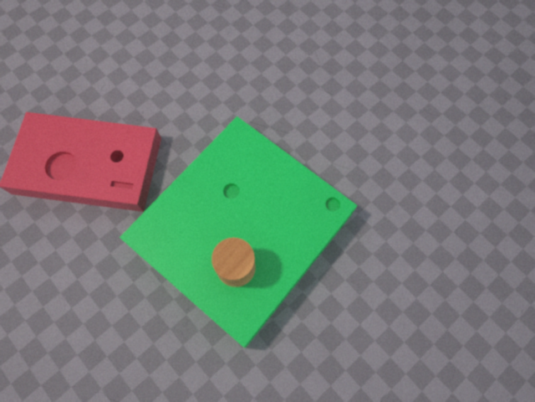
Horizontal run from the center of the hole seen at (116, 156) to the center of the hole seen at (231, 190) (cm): 11.2 cm
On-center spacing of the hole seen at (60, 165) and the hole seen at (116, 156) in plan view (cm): 5.1 cm
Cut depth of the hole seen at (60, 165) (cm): 0.5 cm
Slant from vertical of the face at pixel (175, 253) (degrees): 90 deg
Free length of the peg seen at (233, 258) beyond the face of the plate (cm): 3.6 cm
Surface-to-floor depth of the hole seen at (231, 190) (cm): 0.5 cm
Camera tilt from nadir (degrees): 20 deg
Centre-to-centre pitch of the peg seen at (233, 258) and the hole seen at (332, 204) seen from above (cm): 9.9 cm
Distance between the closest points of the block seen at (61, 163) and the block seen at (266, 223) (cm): 1.2 cm
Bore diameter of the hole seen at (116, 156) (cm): 1.3 cm
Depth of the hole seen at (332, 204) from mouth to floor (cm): 0.5 cm
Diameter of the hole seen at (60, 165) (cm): 2.8 cm
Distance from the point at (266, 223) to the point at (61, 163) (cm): 19.9 cm
